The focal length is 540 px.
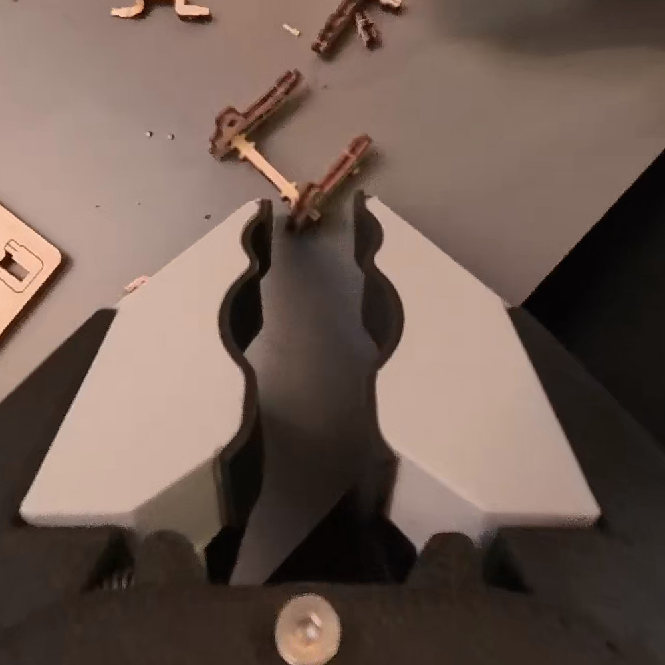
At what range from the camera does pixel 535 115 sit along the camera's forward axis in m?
0.158

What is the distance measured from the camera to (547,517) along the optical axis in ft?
0.221

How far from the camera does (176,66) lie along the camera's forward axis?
0.158m

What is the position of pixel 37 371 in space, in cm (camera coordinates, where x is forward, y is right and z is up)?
(8.1, -4.5, -0.5)

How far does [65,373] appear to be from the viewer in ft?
0.267

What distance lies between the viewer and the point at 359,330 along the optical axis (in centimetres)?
15.4

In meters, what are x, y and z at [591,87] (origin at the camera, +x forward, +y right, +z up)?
(0.159, 0.079, 0.076)

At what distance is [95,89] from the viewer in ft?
0.516

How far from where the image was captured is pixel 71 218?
0.507 feet

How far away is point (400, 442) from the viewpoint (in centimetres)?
7.4

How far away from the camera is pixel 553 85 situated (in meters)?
0.159
